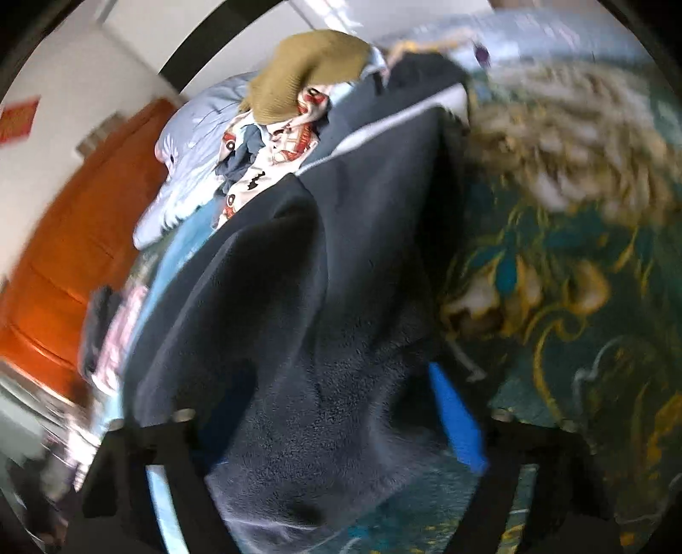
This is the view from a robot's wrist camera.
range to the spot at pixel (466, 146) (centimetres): 20.0
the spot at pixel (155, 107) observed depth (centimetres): 101.2
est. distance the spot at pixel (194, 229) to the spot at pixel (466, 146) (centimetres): 61.8
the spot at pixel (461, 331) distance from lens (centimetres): 13.0
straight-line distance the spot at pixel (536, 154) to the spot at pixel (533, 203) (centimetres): 6.5
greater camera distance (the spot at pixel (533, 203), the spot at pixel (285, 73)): spot at pixel (285, 73)
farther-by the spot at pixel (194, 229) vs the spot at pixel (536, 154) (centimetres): 42.5
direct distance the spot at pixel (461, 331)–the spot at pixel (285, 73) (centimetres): 44.2
